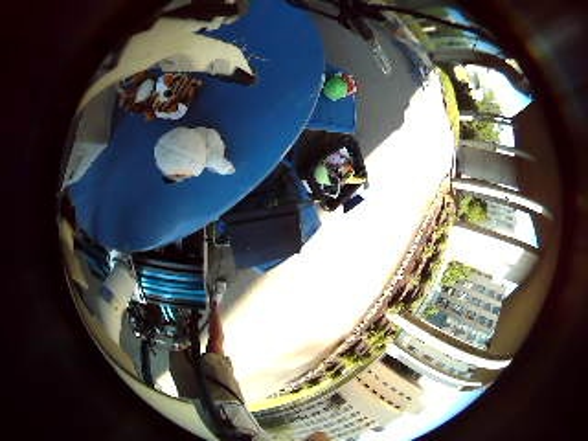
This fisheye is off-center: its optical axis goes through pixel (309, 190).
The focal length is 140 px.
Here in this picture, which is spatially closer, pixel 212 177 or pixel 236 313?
pixel 212 177

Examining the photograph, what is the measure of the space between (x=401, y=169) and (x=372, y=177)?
3.304ft

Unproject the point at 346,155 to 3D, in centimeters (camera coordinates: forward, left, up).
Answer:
(112.7, -33.2, 42.1)

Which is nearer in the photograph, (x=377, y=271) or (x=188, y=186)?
(x=188, y=186)

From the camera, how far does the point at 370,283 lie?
2.288 m

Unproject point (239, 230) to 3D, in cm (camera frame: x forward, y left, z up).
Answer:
(54.6, 28.9, -11.2)

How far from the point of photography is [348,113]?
0.763 metres

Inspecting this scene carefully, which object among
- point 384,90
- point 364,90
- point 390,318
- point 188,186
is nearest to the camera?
point 188,186

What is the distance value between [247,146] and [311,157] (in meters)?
0.743

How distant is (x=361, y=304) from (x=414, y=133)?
3805 millimetres

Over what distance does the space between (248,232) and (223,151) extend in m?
0.428

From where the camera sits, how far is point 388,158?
1.812m

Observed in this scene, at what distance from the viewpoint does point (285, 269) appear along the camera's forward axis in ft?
3.862

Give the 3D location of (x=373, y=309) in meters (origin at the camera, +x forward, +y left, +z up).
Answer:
(2.839, -1.740, -2.773)

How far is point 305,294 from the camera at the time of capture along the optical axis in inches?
54.72

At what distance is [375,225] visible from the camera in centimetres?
188.7

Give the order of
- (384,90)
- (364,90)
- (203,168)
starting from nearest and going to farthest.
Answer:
(203,168)
(364,90)
(384,90)

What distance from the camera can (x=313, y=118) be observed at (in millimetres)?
656

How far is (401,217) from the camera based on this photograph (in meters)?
2.460

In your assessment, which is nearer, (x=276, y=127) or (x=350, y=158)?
(x=276, y=127)

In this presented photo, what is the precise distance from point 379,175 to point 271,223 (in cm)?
167.4

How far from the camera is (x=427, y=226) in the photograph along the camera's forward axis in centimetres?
378.7

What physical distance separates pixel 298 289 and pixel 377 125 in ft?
7.236
